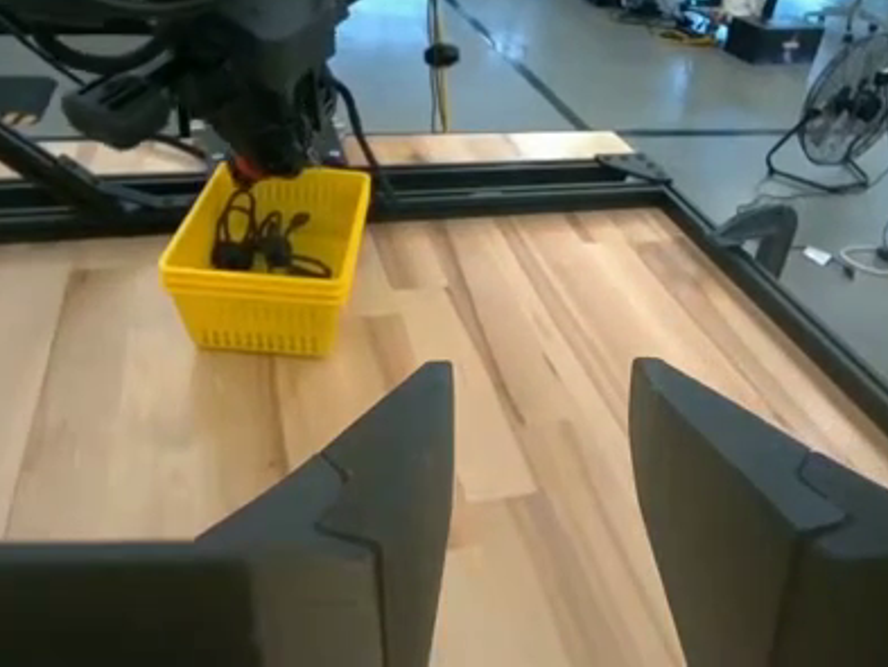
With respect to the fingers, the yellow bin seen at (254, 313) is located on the left.
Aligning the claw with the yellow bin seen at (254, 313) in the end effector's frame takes 0.152 m to the left and 0.135 m down.
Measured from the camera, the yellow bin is 0.459 m away.
